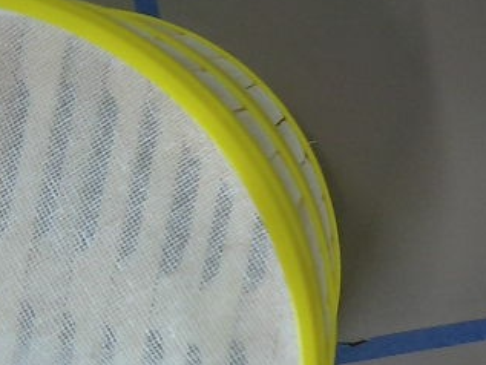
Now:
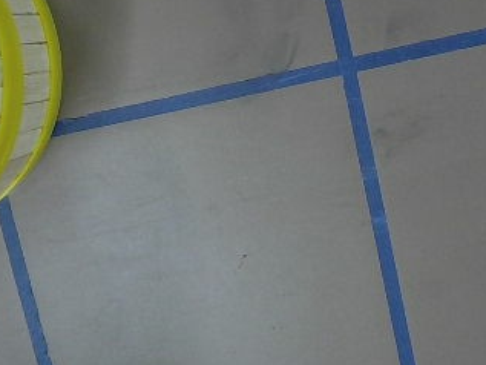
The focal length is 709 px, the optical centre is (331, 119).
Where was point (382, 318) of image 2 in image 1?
out of view
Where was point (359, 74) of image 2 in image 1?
out of view
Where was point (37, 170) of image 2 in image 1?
out of view
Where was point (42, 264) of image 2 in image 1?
out of view
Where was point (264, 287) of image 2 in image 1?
out of view
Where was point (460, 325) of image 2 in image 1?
out of view
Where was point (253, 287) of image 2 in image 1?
out of view
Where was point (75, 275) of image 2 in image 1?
out of view
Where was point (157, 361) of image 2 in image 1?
out of view
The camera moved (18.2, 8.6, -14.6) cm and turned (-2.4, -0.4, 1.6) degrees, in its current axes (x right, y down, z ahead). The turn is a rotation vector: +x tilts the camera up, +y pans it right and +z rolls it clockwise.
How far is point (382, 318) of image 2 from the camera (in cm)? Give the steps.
Same point in image 1: out of view, so can't triangulate
Depth by eye ≈ 47.6 cm
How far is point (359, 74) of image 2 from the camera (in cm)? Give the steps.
Same point in image 1: out of view, so can't triangulate
Depth by eye ≈ 45.4 cm
